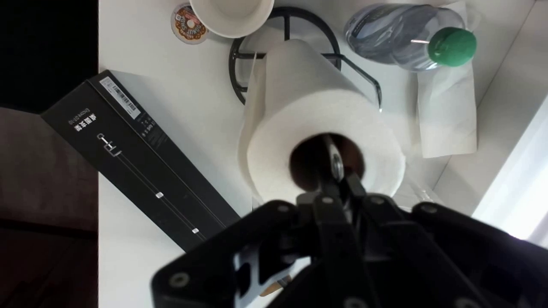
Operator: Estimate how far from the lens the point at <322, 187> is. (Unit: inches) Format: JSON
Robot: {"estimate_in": 5.8}
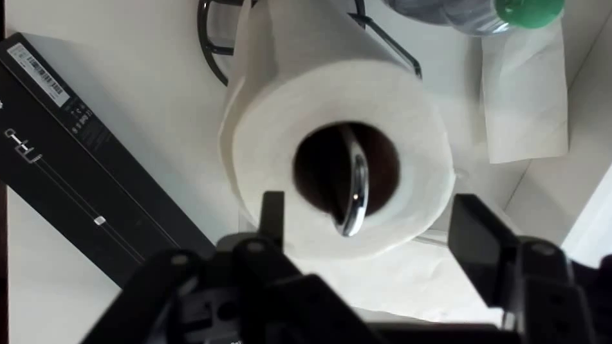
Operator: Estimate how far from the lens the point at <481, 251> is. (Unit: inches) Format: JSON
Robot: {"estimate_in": 5.7}
